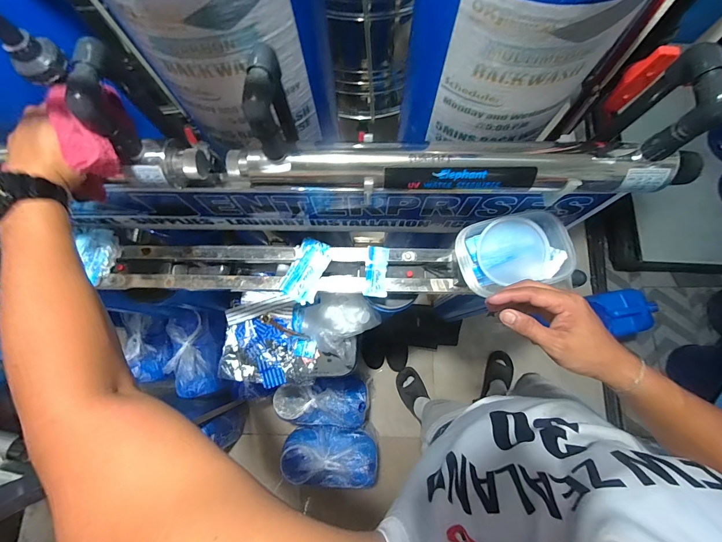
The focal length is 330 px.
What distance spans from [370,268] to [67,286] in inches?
16.70

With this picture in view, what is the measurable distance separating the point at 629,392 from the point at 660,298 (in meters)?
1.67

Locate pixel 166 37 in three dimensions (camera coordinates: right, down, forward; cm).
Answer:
(-20.4, -24.4, 34.5)

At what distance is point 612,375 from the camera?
355 mm

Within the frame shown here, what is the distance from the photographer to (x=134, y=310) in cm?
113.7

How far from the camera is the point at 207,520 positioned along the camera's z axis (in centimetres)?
19.9

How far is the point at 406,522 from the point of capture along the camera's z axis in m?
0.24

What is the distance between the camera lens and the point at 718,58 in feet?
1.04

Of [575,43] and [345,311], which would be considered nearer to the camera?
[575,43]

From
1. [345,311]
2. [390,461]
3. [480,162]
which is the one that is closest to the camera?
[480,162]

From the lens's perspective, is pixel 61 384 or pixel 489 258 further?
pixel 489 258

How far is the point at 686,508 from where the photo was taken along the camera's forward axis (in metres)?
0.22

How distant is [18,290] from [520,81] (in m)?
0.56

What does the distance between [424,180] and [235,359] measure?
0.64m

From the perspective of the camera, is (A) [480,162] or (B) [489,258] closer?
(A) [480,162]

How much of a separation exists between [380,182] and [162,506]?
14.44 inches

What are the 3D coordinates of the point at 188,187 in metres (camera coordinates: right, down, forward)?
(-0.239, -0.116, 0.457)

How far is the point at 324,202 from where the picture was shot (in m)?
0.53

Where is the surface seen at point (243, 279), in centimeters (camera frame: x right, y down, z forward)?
(-21.8, 1.6, 61.2)

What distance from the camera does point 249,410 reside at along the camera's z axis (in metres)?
1.51

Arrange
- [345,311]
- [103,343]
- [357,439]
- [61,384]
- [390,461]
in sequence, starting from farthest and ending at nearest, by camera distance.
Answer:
[390,461], [357,439], [345,311], [103,343], [61,384]

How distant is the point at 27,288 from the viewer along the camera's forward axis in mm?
298

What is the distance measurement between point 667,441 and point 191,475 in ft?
1.53
